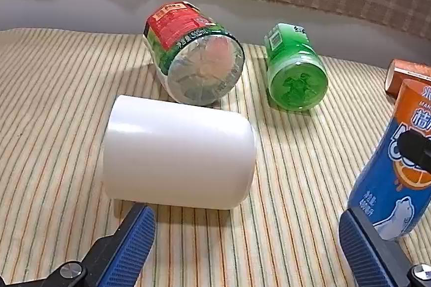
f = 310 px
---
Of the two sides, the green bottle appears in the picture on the right.
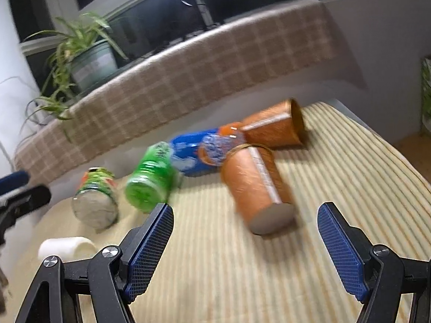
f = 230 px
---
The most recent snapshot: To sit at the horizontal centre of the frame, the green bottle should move right.
